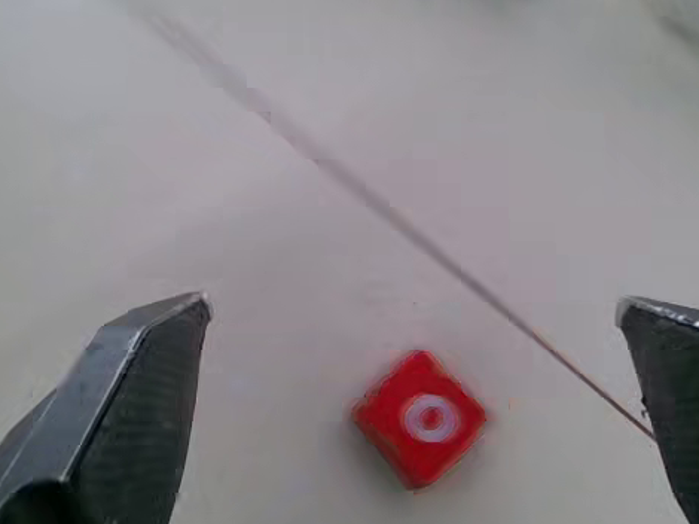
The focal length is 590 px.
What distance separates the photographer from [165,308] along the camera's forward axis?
3.41 inches

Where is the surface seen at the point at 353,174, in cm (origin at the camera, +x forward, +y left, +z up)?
(22.9, -0.1, 3.4)

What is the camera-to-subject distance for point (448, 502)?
165 millimetres

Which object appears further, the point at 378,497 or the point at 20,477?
the point at 378,497

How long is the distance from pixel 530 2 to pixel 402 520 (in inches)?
10.65

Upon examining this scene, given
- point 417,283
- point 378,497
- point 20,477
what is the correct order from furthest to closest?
point 417,283 → point 378,497 → point 20,477

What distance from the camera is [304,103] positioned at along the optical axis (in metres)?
0.24

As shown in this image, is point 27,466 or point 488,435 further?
point 488,435

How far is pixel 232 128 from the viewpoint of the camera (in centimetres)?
23.0

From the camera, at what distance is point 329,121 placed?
0.793ft

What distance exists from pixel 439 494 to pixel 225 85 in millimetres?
176

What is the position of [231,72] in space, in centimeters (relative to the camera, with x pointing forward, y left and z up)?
(24.7, 5.0, 8.0)

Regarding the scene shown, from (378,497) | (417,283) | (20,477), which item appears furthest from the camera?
(417,283)

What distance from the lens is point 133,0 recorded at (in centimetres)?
26.0

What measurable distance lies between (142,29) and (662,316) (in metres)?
0.24

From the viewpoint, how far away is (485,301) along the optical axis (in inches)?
8.20

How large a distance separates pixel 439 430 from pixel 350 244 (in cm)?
7.3

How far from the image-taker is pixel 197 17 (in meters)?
0.26

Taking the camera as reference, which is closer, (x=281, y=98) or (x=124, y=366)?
(x=124, y=366)

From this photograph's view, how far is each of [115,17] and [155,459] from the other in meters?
0.24

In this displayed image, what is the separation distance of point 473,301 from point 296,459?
3.31 inches

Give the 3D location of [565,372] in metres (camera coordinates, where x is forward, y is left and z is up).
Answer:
(0.195, -0.071, -0.036)

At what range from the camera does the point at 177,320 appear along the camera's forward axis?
3.27 inches
